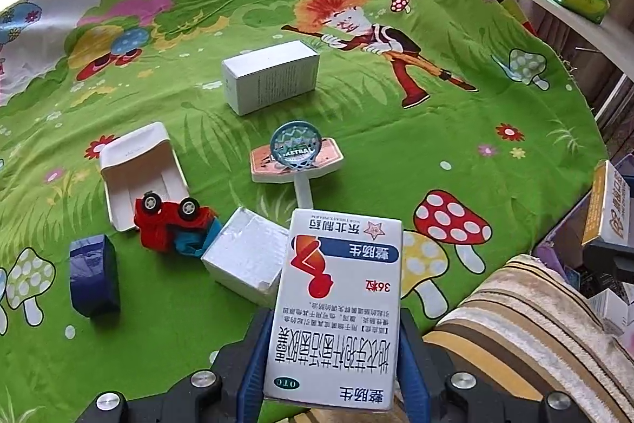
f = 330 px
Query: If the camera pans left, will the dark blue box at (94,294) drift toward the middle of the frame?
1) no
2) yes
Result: 2
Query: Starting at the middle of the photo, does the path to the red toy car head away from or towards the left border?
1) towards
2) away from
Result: 1
